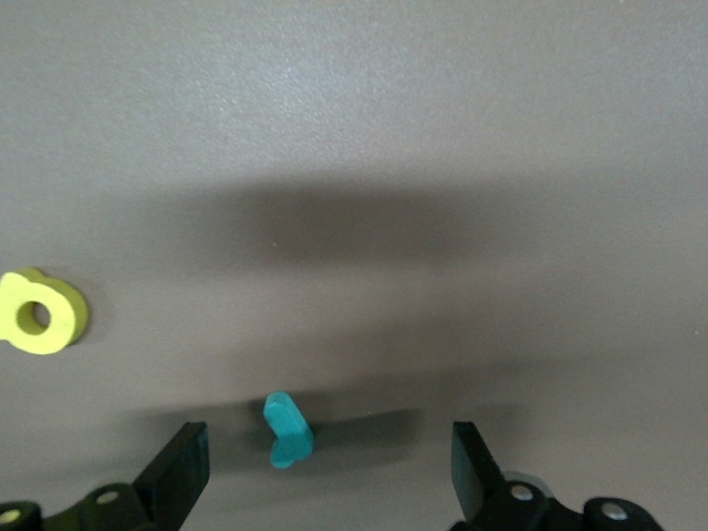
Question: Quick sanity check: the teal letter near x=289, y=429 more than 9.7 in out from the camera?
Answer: no

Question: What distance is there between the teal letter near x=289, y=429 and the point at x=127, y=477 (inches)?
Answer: 2.6 in

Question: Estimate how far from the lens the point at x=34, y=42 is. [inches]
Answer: 4.8 in

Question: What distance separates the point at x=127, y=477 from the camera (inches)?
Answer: 6.3 in

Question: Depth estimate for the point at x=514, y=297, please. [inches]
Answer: 5.9 in

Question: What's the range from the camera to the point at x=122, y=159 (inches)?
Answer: 5.2 in

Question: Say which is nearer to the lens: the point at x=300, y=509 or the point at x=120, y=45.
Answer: the point at x=120, y=45

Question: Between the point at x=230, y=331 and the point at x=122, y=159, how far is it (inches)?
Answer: 2.5 in

